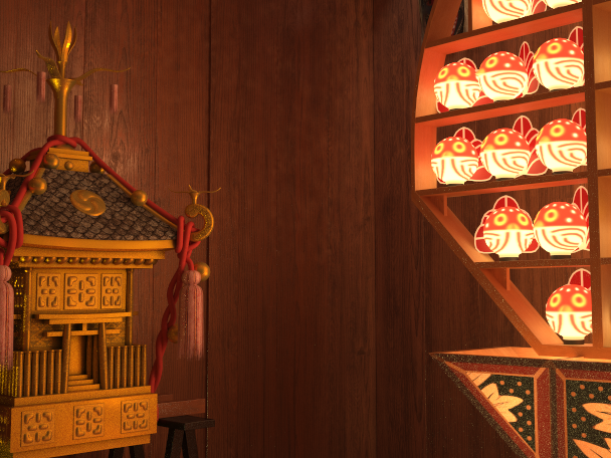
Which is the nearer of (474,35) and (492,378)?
(492,378)

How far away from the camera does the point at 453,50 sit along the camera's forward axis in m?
2.64

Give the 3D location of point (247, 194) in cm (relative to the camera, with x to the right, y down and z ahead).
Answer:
(-20, -13, 321)

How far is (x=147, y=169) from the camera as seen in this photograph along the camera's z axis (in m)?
2.95

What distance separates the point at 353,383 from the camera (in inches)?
138

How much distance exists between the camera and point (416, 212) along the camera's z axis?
3458 millimetres

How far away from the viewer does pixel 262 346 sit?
3221mm

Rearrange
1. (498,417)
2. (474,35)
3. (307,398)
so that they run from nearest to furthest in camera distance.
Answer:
(498,417)
(474,35)
(307,398)

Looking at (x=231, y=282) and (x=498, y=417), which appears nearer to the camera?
(x=498, y=417)

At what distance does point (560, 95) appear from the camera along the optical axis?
2.26 meters

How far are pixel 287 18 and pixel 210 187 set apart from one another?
76cm

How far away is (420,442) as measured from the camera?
3394mm

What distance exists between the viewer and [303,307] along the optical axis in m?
3.36

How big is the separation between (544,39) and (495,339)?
1077mm

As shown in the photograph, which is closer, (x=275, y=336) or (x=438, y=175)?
(x=438, y=175)

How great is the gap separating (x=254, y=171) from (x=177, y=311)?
23.3 inches

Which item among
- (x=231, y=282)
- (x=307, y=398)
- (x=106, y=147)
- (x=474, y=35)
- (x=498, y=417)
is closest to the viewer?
(x=498, y=417)

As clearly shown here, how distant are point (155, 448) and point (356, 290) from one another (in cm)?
103

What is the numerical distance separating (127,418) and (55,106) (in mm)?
839

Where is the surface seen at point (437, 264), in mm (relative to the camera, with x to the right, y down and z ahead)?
(505, 136, 3366)

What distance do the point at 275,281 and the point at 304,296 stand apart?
0.15 metres

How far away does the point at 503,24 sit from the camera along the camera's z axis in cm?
241

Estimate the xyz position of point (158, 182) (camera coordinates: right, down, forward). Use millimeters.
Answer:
(-481, -155, 2975)
